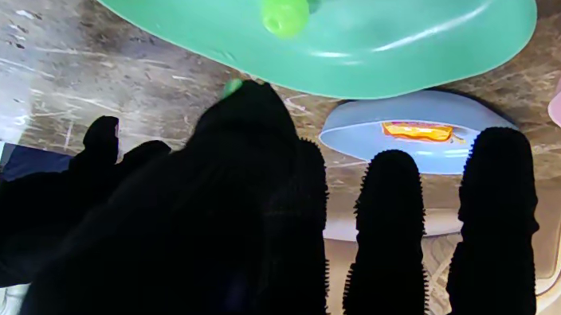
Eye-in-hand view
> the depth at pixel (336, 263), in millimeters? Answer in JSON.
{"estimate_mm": 714}
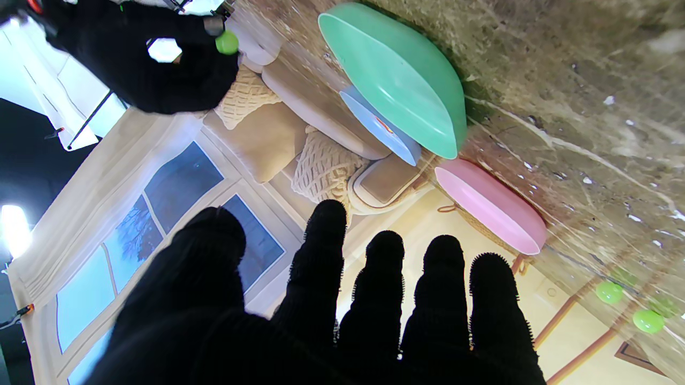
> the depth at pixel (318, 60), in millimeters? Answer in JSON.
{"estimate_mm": 418}
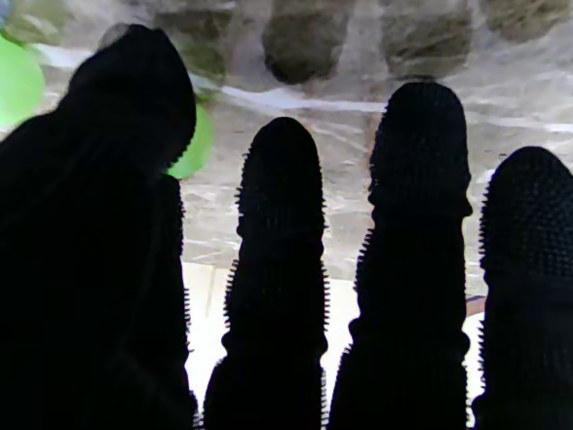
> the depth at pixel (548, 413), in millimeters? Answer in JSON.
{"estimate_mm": 91}
